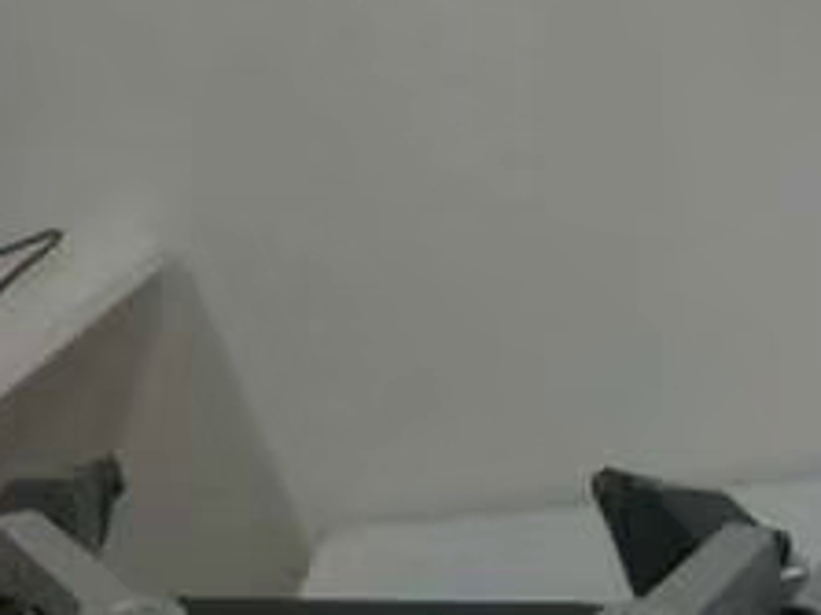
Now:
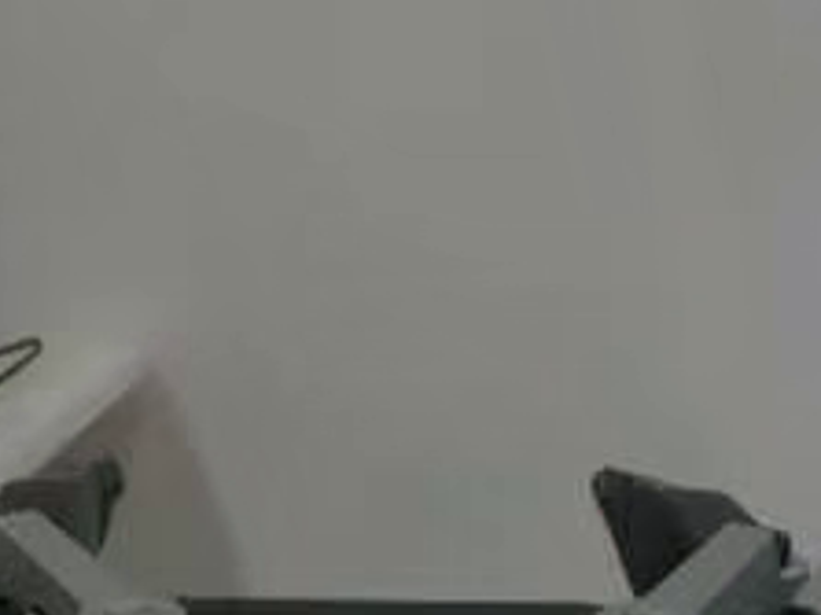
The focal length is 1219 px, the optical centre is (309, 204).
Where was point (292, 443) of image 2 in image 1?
[311, 326]
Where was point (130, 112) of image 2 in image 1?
[139, 0]
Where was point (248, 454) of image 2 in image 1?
[267, 338]
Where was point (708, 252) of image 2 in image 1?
[723, 119]
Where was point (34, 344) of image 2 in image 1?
[55, 235]
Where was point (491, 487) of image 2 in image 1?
[509, 363]
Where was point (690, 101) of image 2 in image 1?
out of view
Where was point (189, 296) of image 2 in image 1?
[204, 183]
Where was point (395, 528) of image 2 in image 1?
[415, 406]
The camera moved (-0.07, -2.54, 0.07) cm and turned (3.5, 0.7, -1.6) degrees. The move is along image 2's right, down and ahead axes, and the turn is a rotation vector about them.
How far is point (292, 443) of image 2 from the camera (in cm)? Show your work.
Same point in image 1: (311, 326)
Lens distortion: small
Corrected for the turn = (311, 326) rotated by (-3.5, -0.7, 1.6) degrees = (292, 402)
Parallax in y = 402 - 443 = -41 px
Pixels from centre = 402 - 204 = 198 px
Depth = (focal length · move down - pixels from centre · move ahead) / parallax = (1219 · (-2.54) - 198 · 0.07) / (-41) = (-3096.26 - 13.86) / (-41) = -3110.12 / (-41) = 75.9 cm
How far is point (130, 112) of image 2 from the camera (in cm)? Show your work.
Same point in image 1: (139, 0)
Lens distortion: small
Corrected for the turn = (139, 0) rotated by (-3.5, -0.7, 1.6) degrees = (130, 71)
Parallax in y = 71 - 112 = -41 px
Pixels from centre = 71 - 204 = -133 px
Depth = (focal length · move down - pixels from centre · move ahead) / parallax = (1219 · (-2.54) - (-133) · 0.07) / (-41) = (-3096.26 - (-9.31)) / (-41) = -3086.95 / (-41) = 75.3 cm
